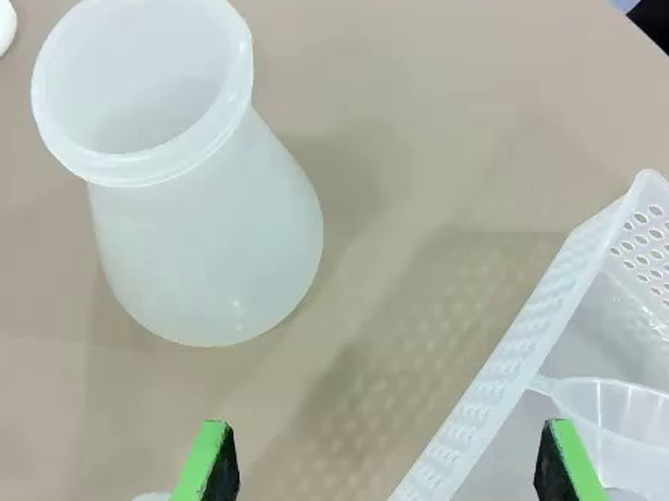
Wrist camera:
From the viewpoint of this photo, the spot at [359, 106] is 286 mm away.
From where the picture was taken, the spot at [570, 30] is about 314 mm away.
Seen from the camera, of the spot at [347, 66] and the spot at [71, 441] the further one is the spot at [347, 66].
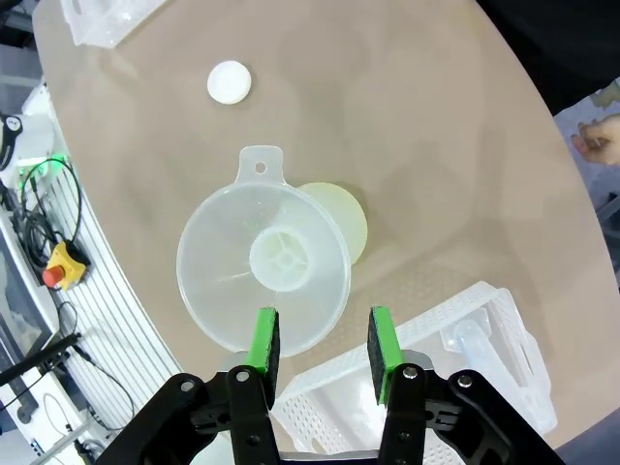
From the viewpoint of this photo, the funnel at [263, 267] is 243 mm away.
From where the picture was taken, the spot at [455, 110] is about 349 mm away.
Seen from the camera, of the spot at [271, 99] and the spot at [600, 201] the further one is the spot at [600, 201].
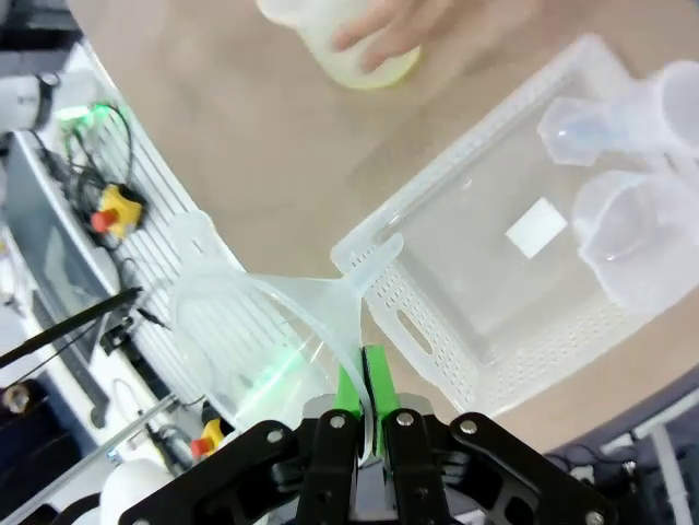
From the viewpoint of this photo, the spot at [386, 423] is 101 mm away.
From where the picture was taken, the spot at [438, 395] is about 434 mm away.
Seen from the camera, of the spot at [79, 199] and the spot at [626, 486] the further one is the spot at [626, 486].
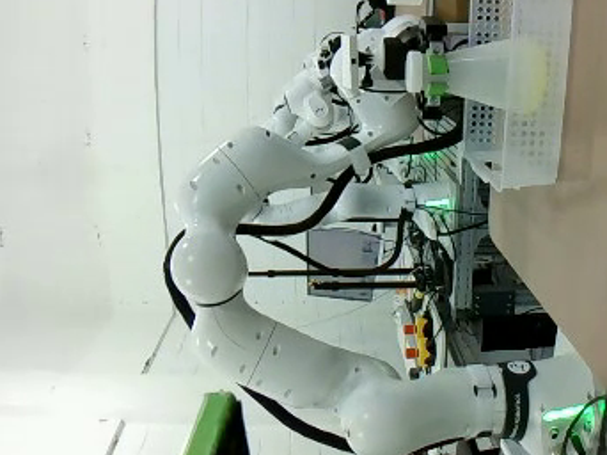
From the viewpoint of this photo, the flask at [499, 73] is 716 mm away.
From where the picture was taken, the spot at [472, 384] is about 909 mm away.
